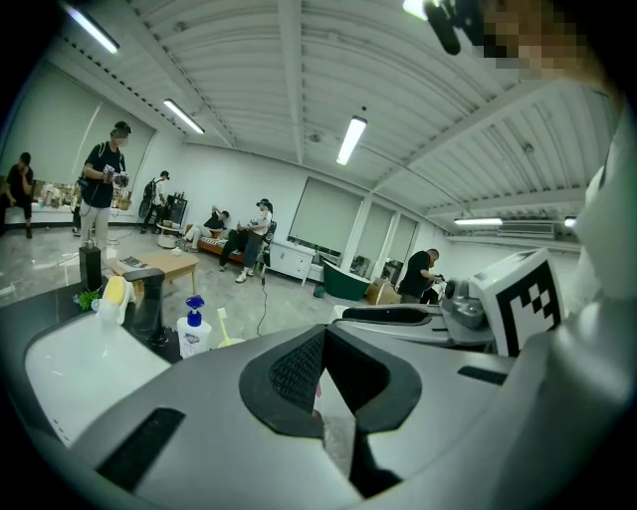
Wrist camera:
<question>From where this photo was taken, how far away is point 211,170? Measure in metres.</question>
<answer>3.1 m</answer>
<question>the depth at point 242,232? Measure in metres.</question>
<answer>2.7 m</answer>
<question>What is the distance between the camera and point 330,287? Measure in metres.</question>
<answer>3.2 m</answer>
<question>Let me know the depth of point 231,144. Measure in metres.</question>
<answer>2.9 m</answer>
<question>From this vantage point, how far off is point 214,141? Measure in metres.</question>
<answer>2.9 m</answer>
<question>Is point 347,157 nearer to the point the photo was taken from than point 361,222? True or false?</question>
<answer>true</answer>
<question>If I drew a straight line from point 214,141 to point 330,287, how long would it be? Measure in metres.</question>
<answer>4.8 m</answer>
